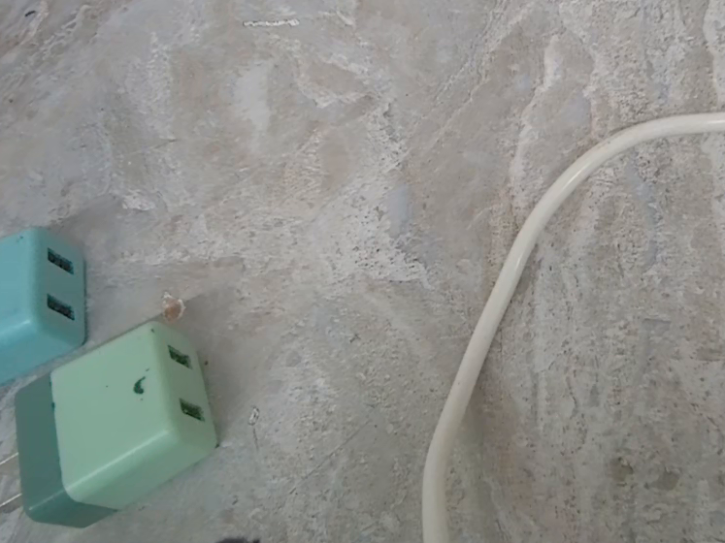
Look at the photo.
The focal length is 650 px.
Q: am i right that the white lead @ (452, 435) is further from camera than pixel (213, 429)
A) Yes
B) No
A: B
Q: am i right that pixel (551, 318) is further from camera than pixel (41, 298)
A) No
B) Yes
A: A
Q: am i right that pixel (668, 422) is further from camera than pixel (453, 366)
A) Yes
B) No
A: B
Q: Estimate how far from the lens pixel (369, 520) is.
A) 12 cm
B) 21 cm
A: B
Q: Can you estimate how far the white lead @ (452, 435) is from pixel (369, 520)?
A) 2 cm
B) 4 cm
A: B
